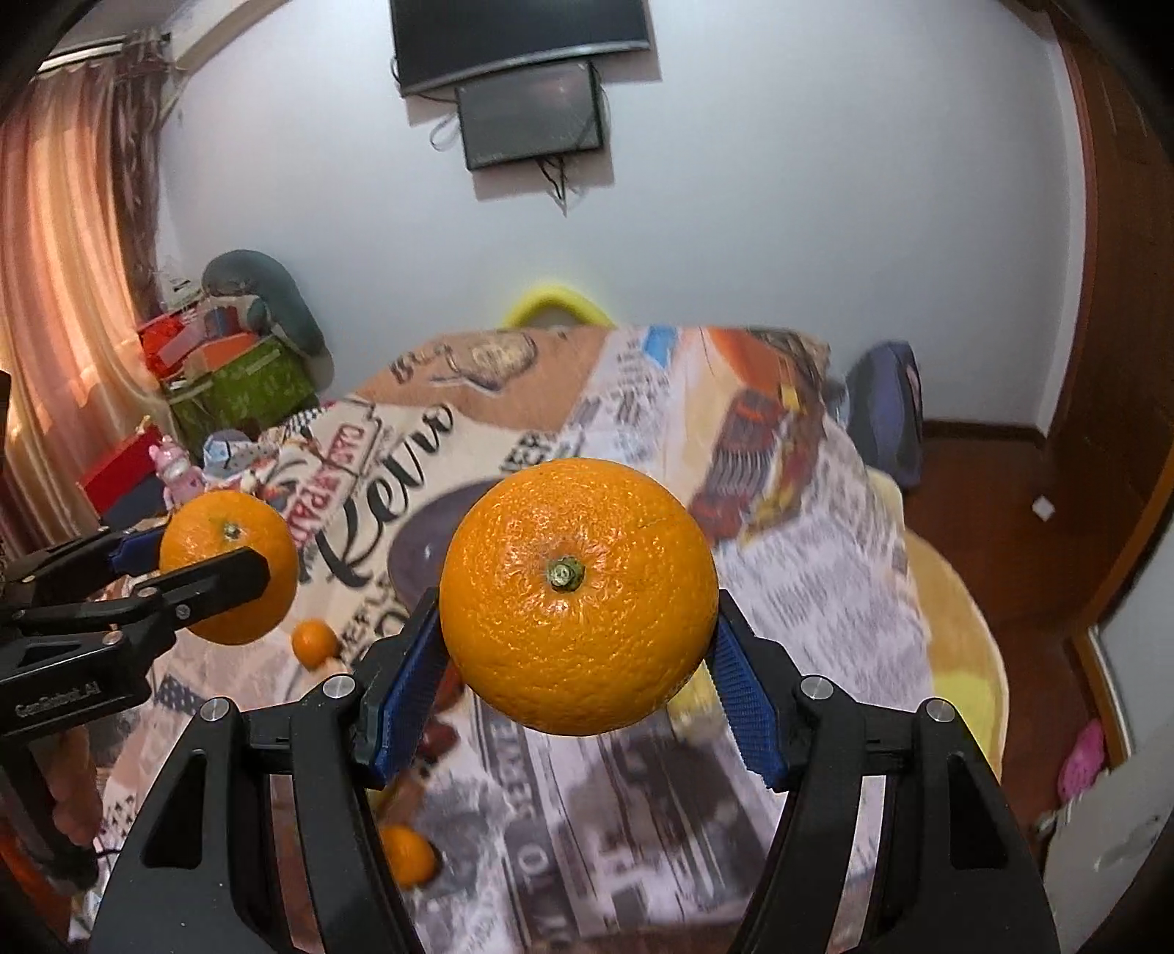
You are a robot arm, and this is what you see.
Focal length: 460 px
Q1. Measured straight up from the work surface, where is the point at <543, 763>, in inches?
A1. 0.0

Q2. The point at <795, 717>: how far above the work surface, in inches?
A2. 7.2

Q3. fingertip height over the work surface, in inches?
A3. 5.8

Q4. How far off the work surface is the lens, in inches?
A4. 10.1

